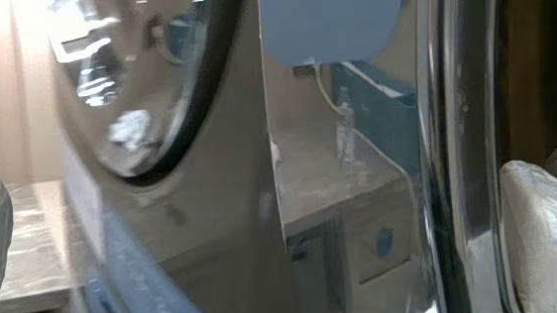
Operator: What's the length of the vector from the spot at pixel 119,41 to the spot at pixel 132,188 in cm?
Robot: 12.2 centimetres
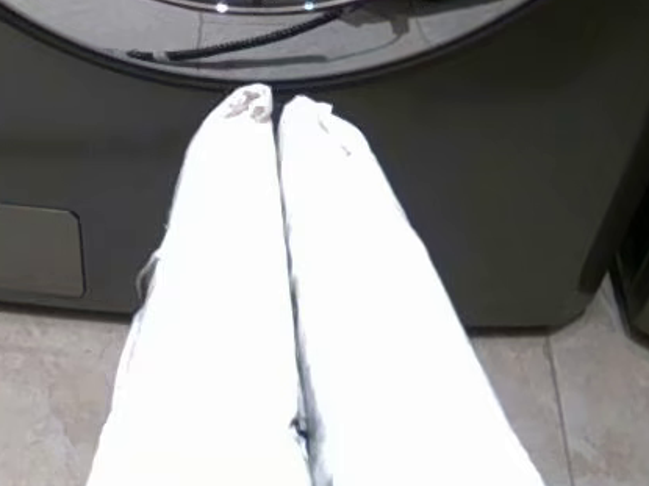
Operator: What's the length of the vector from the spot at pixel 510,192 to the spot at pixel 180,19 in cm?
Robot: 29.8 centimetres
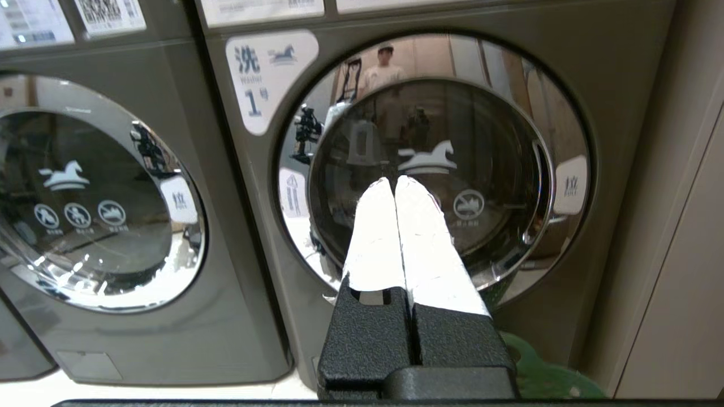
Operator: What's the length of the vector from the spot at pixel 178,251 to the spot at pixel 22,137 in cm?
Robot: 34.6 centimetres
